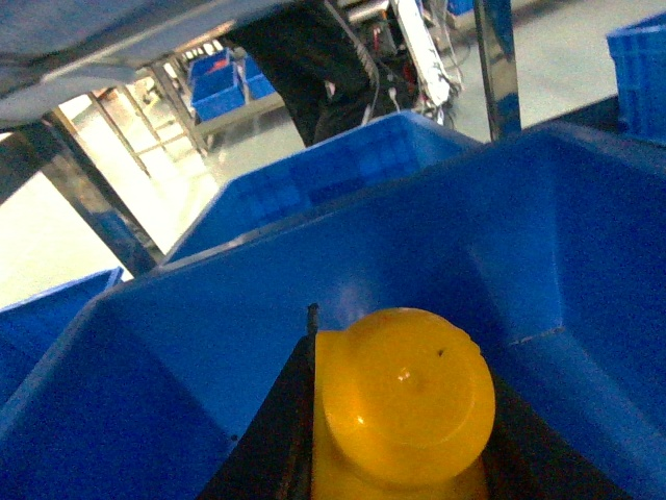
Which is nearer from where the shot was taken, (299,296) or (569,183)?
(569,183)

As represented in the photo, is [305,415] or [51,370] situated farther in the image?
[51,370]

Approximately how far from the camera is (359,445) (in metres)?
0.063

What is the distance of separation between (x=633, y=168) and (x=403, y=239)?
0.471 feet

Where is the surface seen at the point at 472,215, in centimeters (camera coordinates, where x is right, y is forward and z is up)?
(9.3, 29.6, 3.2)

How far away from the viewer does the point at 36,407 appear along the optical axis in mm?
223

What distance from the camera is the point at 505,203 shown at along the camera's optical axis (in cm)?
29.3

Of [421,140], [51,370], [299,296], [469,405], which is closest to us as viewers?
[469,405]

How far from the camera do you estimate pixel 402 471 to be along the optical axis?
0.060m

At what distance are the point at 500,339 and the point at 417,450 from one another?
31.2 centimetres

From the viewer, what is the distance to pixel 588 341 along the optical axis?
307mm

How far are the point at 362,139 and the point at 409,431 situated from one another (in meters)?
0.663

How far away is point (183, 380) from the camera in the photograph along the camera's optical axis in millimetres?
342

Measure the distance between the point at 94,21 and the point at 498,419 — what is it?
0.324 meters

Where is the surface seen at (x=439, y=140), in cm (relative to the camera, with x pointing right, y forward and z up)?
(10.9, 46.8, 13.4)

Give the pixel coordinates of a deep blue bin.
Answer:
[209,355]

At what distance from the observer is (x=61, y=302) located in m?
0.886

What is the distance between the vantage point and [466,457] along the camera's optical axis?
6.0cm

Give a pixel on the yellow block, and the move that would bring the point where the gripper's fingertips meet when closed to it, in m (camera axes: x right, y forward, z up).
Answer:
[406,400], offset (0.001, -0.037, 0.001)
